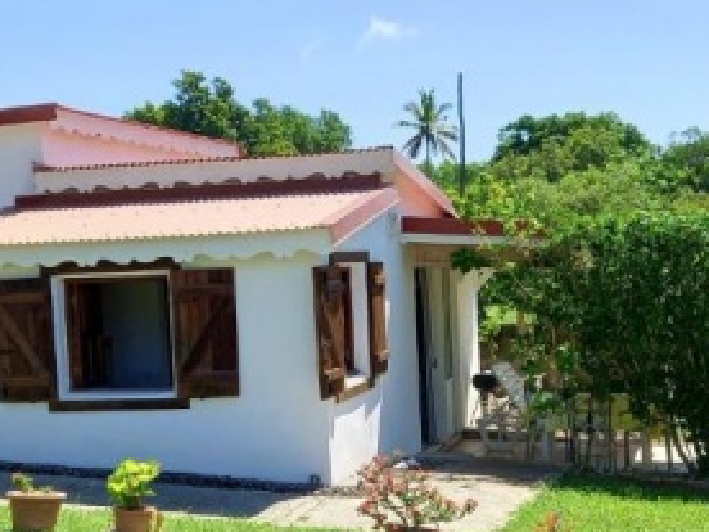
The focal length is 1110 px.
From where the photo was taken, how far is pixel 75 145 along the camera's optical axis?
16.9 meters

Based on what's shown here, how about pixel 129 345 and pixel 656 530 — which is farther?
pixel 129 345

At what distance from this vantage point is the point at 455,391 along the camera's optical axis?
1788cm

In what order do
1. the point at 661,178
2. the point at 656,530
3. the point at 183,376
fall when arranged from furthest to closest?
1. the point at 661,178
2. the point at 183,376
3. the point at 656,530

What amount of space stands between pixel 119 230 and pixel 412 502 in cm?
577

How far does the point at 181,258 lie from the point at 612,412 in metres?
5.70

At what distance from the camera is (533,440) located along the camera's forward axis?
14955 mm

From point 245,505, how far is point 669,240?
19.4 feet

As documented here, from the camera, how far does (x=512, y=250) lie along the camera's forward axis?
14.5m

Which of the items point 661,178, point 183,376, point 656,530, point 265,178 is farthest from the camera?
point 661,178

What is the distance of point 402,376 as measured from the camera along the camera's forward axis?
15.2 m

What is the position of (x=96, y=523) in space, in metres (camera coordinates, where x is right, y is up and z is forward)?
(-2.38, -2.36, 10.05)

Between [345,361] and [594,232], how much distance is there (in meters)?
3.49

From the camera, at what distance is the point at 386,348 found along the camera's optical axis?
14.3 metres

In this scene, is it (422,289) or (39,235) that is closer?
(39,235)

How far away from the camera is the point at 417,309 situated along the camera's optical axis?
16.5 m

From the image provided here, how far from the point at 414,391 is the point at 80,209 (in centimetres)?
525

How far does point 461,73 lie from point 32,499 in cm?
6865

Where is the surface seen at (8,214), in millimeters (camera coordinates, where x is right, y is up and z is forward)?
(-4635, 684, 14876)

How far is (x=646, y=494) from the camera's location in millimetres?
12444

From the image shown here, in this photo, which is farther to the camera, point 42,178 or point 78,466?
point 42,178

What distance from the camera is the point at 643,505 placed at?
1173 centimetres

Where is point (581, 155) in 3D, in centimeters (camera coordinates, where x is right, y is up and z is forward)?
(1364, 659, 6760)
